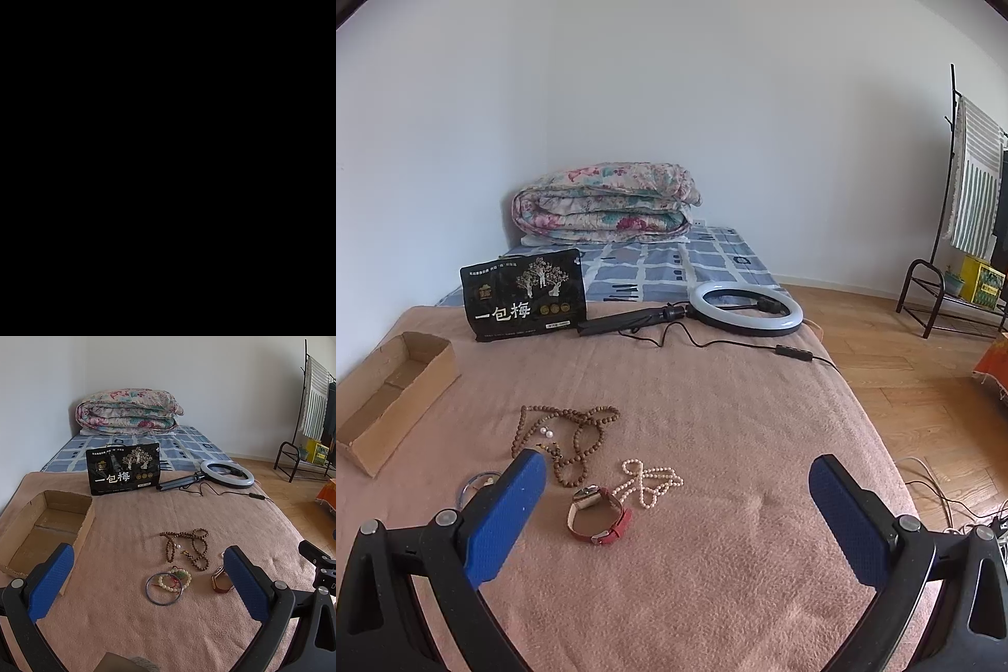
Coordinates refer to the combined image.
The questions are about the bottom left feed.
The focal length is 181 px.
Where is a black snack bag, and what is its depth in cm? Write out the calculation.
Position in the image: (124, 472)
Endpoints: (87, 473), (160, 462)
Apparent span = sqrt((160 - 87)**2 + (473 - 462)**2) = 74 px
Physical span ~ 23.8 cm
Depth = focal length * physical span / apparent span = 181 * 23.8 / 74 = 58.2 cm
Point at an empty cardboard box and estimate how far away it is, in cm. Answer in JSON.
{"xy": [44, 533], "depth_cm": 39.7}
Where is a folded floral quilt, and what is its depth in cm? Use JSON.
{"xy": [129, 410], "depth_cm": 113.6}
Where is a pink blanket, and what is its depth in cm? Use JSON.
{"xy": [117, 617], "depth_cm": 26.1}
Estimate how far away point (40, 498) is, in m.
0.444
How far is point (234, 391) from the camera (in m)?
1.489
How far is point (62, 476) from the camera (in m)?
0.645
